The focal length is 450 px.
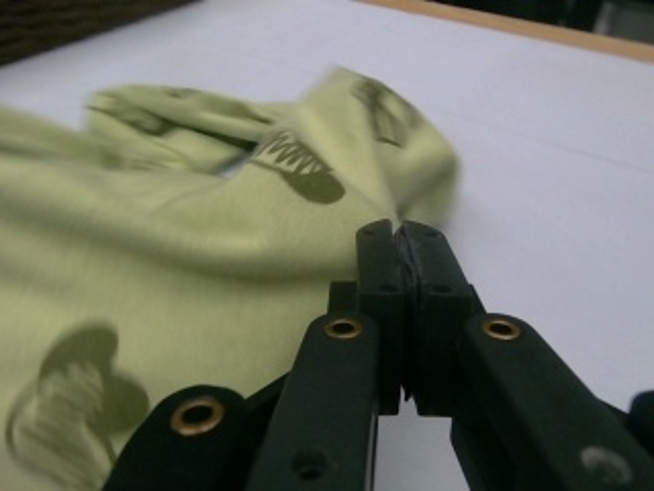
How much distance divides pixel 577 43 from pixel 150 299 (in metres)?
0.39

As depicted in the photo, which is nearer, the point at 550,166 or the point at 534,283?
the point at 534,283

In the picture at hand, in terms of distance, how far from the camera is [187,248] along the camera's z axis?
12.5cm

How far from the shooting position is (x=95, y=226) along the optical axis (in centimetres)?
13.1

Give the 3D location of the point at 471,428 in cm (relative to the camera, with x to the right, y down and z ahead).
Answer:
(2.4, 3.0, 7.2)

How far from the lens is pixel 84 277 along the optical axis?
126mm

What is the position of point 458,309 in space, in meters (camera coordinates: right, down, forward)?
(0.023, 0.011, 0.076)

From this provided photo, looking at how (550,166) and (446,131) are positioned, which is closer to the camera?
(550,166)

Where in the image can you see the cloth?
(133, 236)

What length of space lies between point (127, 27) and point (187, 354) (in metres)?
0.39

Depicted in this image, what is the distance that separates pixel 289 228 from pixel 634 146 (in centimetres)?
22.6

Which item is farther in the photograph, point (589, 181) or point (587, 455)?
point (589, 181)

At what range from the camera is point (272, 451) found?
4.9cm

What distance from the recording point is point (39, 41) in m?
0.36

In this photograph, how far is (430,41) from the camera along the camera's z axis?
35.7cm

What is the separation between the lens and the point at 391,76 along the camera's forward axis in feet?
1.03

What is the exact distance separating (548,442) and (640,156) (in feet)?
0.81

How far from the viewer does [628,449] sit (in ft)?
0.15
